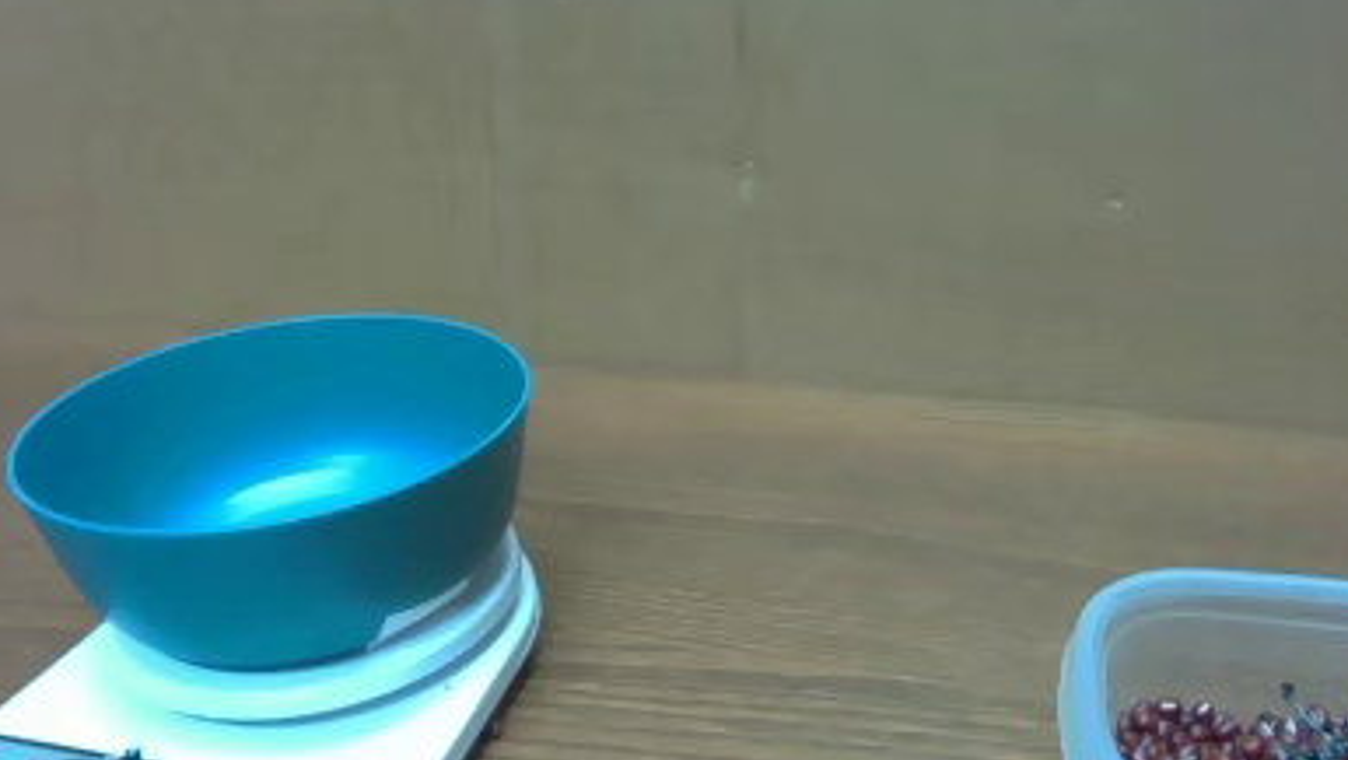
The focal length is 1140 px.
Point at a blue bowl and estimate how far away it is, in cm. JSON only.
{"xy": [260, 481], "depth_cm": 45.0}
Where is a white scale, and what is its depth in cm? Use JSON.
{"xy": [316, 751], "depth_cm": 34.4}
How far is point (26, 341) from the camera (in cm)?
74.9
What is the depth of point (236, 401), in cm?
44.6
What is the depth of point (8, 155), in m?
0.747
